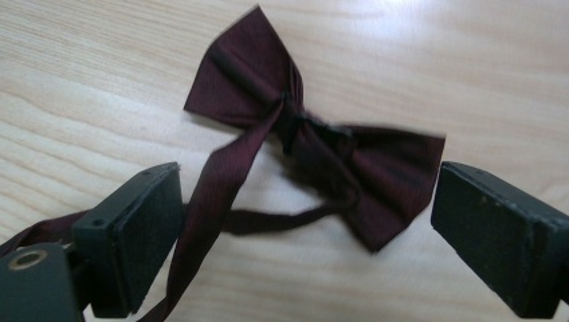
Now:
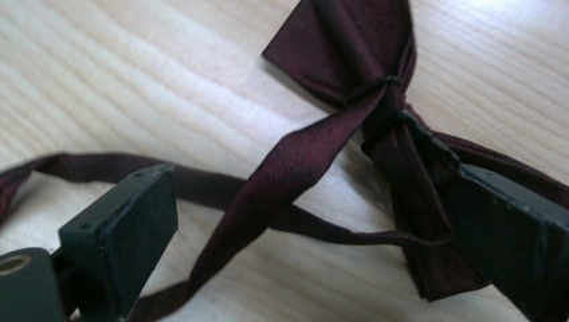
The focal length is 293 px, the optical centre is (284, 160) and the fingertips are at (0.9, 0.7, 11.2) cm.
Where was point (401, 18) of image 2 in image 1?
[280, 52]
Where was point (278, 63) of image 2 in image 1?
[199, 111]
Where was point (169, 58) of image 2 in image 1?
[100, 130]
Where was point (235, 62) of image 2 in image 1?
[157, 119]
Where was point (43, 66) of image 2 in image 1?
out of view
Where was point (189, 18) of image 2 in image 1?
[110, 93]
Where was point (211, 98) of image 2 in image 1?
[143, 154]
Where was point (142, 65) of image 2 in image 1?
[77, 141]
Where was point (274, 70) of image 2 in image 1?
[197, 118]
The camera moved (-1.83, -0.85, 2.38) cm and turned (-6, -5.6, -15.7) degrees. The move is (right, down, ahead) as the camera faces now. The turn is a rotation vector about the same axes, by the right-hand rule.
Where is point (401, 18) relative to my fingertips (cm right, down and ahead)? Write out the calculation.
In image 1: (280, 52)
Lens distortion: small
Corrected for the turn = (280, 52) rotated by (6, 5.6, 15.7) degrees = (344, 22)
Parallax in x = 344 − 401 = -57 px
Pixels from centre = 344 − 284 = 60 px
Depth = (focal length × move right − pixels from centre × move ahead) / parallax = (293 × (-1.83) − 60 × 2.38) / (-57) = (-536.19 − 142.8) / (-57) = -678.99 / (-57) = 11.9 cm
Right of the camera = (x − centre x) × depth / focal length = (401 − 284) × 11.9 / 293 = 4.8 cm
Down from the camera = (y − centre y) × depth / focal length = (18 − 160) × 11.9 / 293 = -5.8 cm
From the fingertips = (right, down, depth) − fingertips = (4.8, -5.8, 11.9) − (0.9, 0.7, 11.2) = (3.9, -6.5, 0.7) cm
Between the fingers? no
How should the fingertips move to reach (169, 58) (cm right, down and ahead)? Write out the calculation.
In image 1: (100, 130)
Lens distortion: small
Corrected for the turn = (100, 130) rotated by (6, 5.6, 15.7) degrees = (152, 57)
Parallax in x = 152 − 169 = -17 px
Pixels from centre = 152 − 284 = -132 px
Depth = (focal length × move right − pixels from centre × move ahead) / parallax = (293 × (-1.83) − (-132) × 2.38) / (-17) = (-536.19 − (-314.16)) / (-17) = -222.03 / (-17) = 13.1 cm
Right of the camera = (x − centre x) × depth / focal length = (169 − 284) × 13.1 / 293 = -5.1 cm
Down from the camera = (y − centre y) × depth / focal length = (58 − 160) × 13.1 / 293 = -4.6 cm
From the fingertips = (right, down, depth) − fingertips = (-5.1, -4.6, 13.1) − (0.9, 0.7, 11.2) = (-6.0, -5.3, 1.9) cm
Between the fingers? no
